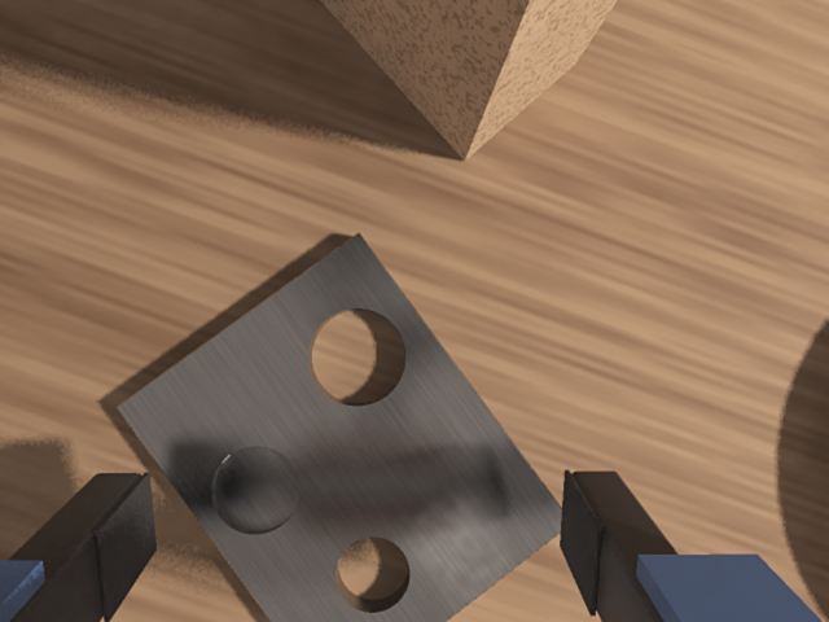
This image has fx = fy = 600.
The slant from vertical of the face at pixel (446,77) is 0°.
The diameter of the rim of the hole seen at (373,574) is 2 centimeters.
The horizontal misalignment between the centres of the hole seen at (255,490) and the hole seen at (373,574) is 4 centimeters.
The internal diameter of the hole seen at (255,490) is 3 centimeters.
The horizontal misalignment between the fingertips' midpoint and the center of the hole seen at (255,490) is 3 centimeters.
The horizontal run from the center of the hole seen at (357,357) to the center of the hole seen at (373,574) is 7 centimeters.
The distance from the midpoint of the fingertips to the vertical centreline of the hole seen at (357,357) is 4 centimeters.
